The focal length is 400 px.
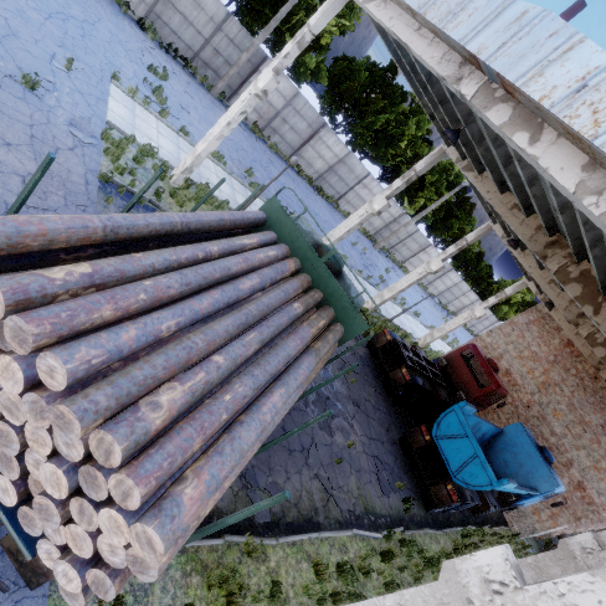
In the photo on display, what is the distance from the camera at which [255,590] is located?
7.32 metres

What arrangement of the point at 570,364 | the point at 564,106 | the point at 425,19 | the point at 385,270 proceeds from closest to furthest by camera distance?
the point at 564,106 < the point at 425,19 < the point at 570,364 < the point at 385,270

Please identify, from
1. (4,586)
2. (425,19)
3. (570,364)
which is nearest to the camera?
(4,586)

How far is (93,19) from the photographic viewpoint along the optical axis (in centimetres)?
1615

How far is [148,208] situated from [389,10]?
790 cm

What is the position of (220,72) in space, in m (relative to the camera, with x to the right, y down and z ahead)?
(-5.01, -13.74, 23.49)

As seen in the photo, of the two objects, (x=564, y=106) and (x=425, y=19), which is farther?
(x=425, y=19)

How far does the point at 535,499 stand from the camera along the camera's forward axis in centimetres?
1811

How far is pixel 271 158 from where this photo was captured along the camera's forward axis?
1024 inches

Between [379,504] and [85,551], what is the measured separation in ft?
35.9

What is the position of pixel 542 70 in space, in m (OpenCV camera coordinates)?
(3.22, -3.16, 5.66)

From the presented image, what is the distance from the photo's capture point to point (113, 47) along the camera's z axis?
16.1 meters

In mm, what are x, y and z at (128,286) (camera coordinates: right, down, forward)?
(-1800, -172, 3956)

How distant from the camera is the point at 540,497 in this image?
1782cm

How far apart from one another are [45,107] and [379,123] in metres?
28.4

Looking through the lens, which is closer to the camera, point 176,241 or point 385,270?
point 176,241

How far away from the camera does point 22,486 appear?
11.4 ft

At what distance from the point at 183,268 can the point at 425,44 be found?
669 cm

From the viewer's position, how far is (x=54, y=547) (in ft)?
11.3

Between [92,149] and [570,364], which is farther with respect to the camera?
[570,364]

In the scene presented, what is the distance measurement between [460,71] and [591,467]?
21353 mm

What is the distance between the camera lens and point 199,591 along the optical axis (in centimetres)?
646

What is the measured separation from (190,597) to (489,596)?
4625 millimetres
